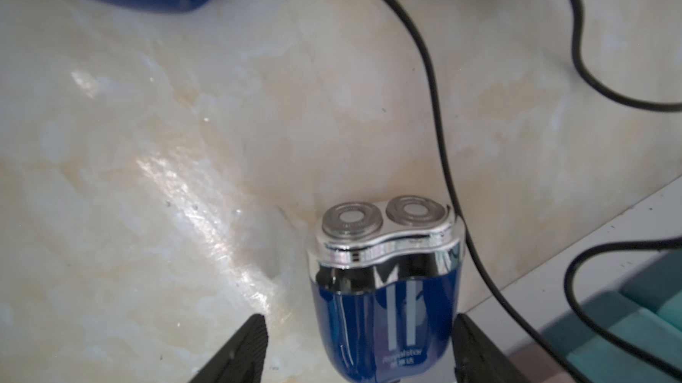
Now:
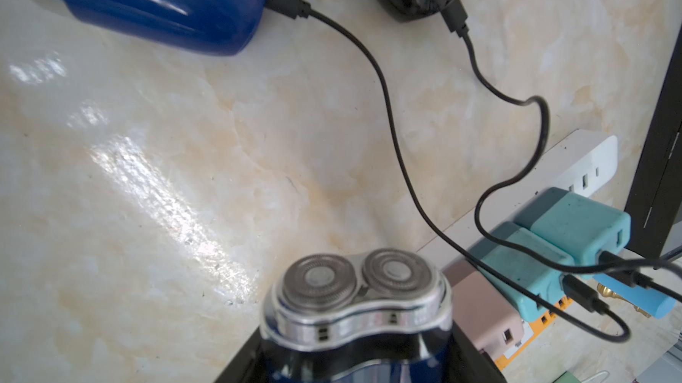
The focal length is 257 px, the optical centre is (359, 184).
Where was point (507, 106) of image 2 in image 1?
[617, 112]
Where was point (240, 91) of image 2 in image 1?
[208, 78]
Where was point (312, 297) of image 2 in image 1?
moved
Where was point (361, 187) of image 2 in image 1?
hidden
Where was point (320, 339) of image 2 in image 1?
moved
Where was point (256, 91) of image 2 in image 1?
[231, 78]
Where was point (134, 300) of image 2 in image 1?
[67, 361]
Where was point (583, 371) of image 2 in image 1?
out of view
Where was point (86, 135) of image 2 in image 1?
out of view
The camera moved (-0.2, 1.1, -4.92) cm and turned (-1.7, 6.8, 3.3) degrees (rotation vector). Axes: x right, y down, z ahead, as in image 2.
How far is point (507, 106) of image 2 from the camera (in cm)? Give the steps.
Same point in image 1: (617, 112)
Lens distortion: small
With the camera's turn undone = (617, 112) rotated by (1.7, -6.8, -3.3) degrees = (560, 99)
Parallax in x = 560 - 507 = 53 px
Pixels from centre = 560 - 359 = 201 px
Depth = (focal length * move right - pixels from centre * move ahead) / parallax = (257 * (-0.2) - 201 * (-4.92)) / 53 = (-51.4 - (-988.92)) / 53 = 937.52 / 53 = 17.7 cm
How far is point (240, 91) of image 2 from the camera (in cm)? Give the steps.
Same point in image 1: (208, 78)
Lens distortion: small, but non-square pixels can throw off triangulation
Depth by eye: about 12.3 cm
